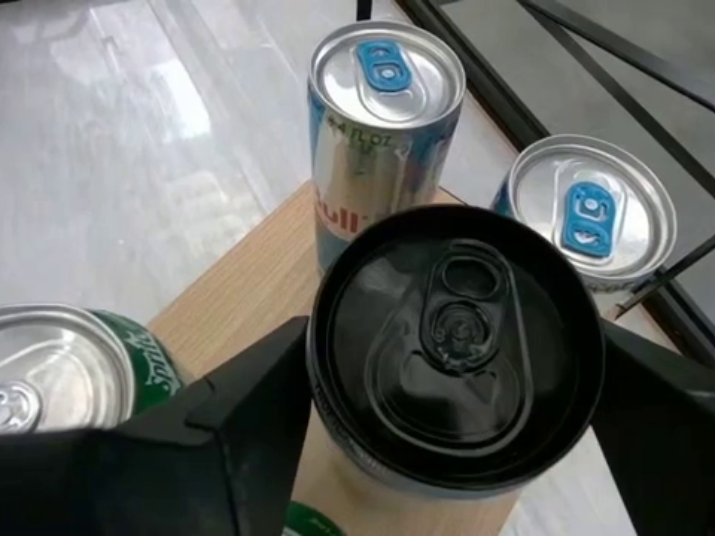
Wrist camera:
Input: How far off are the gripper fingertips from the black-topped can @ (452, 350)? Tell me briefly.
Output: The black-topped can @ (452, 350) sits 1.6 centimeters from the gripper's fingertips.
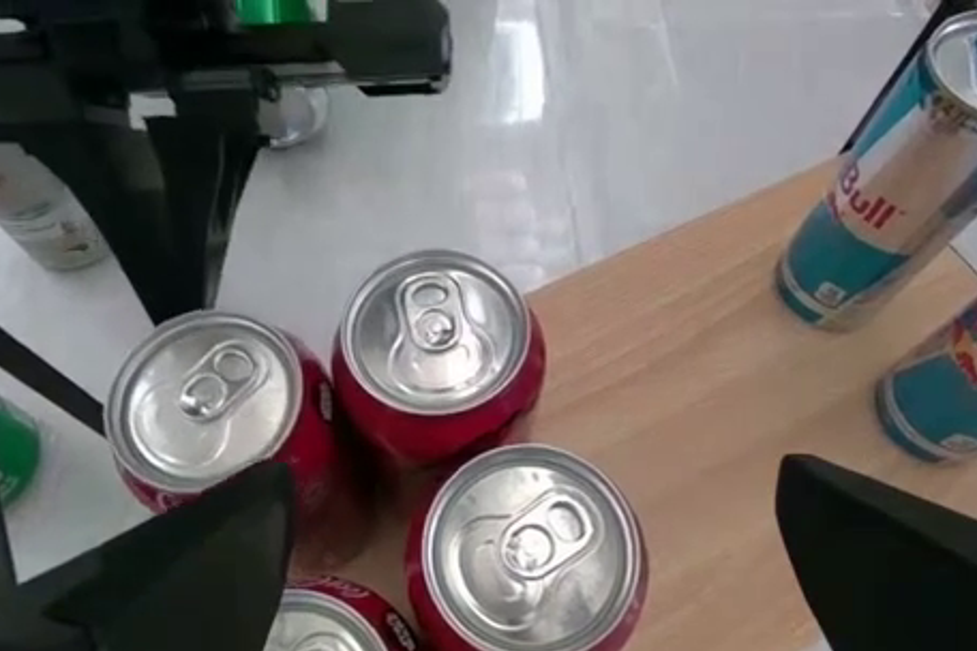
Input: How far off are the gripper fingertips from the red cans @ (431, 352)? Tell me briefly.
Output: The red cans @ (431, 352) sits 9.4 centimeters from the gripper's fingertips.
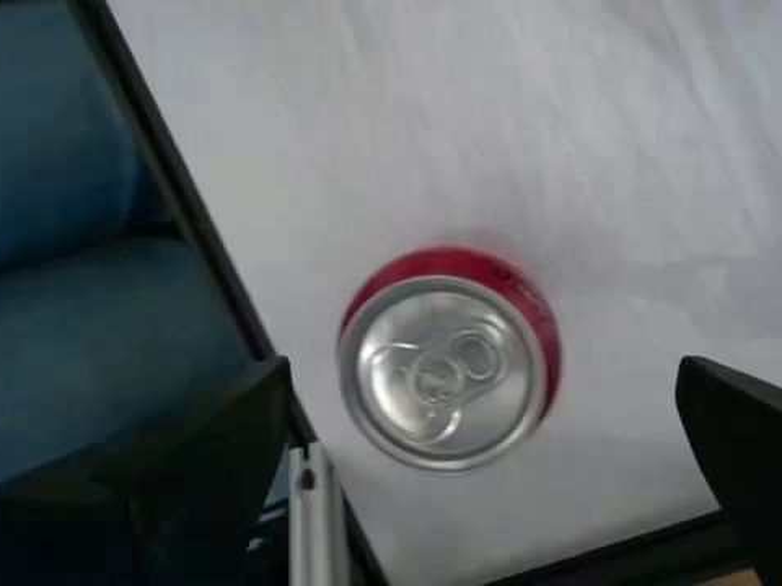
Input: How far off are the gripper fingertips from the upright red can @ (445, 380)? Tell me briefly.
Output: The upright red can @ (445, 380) sits 3.1 centimeters from the gripper's fingertips.
